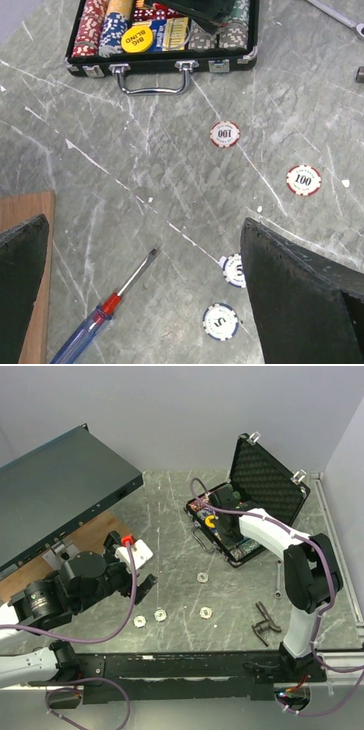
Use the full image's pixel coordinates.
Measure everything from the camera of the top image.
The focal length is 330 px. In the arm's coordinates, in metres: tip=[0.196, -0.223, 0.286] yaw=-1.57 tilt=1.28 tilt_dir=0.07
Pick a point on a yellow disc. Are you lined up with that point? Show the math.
Yellow disc: at (136, 37)
Spot straight below the gripper: (203, 282)
Error right in the image ≈ -0.080 m
Error up in the image ≈ 0.355 m
Image right, in the arm's axes = (cos(yaw), sin(yaw)) = (cos(-1.57), sin(-1.57)) = (0.001, -1.000)
Image up, in the arm's axes = (-sin(yaw), cos(yaw)) = (1.000, 0.001)
Move = error right × image right + error up × image up = -0.080 × (0.001, -1.000) + 0.355 × (1.000, 0.001) = (0.355, 0.080) m
Target = tip + move = (0.196, -0.223) + (0.355, 0.080) = (0.551, -0.143) m
Distance to move = √(0.355² + 0.080²) = 0.364 m
Lined up (within 0.02 m)? 0.364 ≥ 0.02, so no
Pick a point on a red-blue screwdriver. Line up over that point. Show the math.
Red-blue screwdriver: at (106, 311)
Spot straight below the gripper: (203, 282)
Error right in the image ≈ -0.117 m
Error up in the image ≈ -0.033 m
Image right, in the arm's axes = (cos(yaw), sin(yaw)) = (cos(-1.57), sin(-1.57)) = (0.001, -1.000)
Image up, in the arm's axes = (-sin(yaw), cos(yaw)) = (1.000, 0.001)
Move = error right × image right + error up × image up = -0.117 × (0.001, -1.000) + (-0.033) × (1.000, 0.001) = (-0.033, 0.117) m
Target = tip + move = (0.196, -0.223) + (-0.033, 0.117) = (0.163, -0.106) m
Distance to move = √((-0.033)² + 0.117²) = 0.122 m
Lined up already (within 0.02 m)? 0.122 ≥ 0.02, so no
